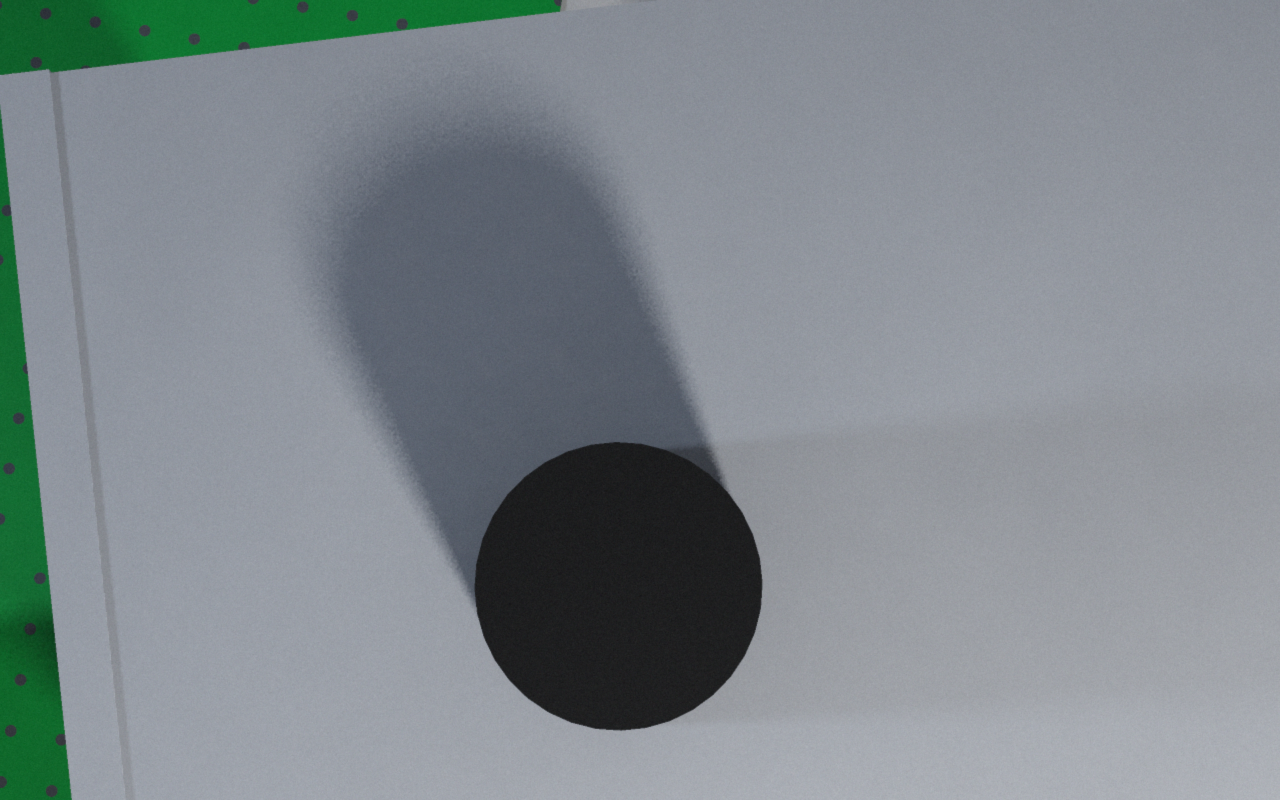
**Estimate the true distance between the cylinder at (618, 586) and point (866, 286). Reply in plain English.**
That's roughly 2.9in.

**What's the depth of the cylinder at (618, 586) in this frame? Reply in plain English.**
It's about 18.7in away.

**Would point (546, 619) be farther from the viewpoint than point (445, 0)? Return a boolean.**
False

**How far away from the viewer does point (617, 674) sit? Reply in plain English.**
Depth: 18.6in.

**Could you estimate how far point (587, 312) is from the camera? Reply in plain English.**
Roughly 20.0in from the viewpoint.

